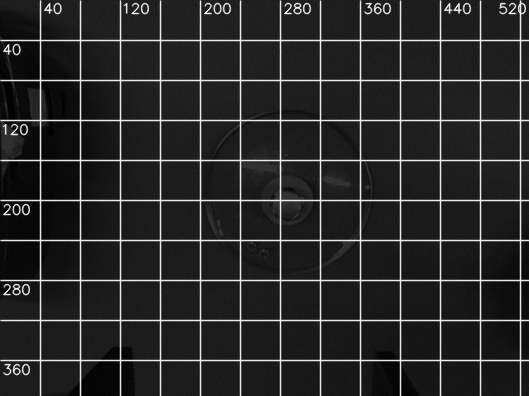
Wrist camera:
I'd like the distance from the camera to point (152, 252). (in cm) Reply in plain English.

Its depth is about 61.4 cm.

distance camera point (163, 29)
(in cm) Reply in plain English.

About 55.6 cm from the camera.

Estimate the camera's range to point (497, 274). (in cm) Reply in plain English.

59.4 cm or so.

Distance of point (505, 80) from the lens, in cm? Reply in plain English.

Roughly 54.5 cm from the viewpoint.

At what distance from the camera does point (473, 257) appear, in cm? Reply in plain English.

It's 59.1 cm away.

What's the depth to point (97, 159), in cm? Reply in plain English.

59.2 cm from the camera.

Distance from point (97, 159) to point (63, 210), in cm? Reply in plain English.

Just about 9.4 cm.

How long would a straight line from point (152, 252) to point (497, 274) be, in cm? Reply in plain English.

roughly 52.1 cm

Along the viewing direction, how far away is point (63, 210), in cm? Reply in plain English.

Estimated at 60.9 cm.

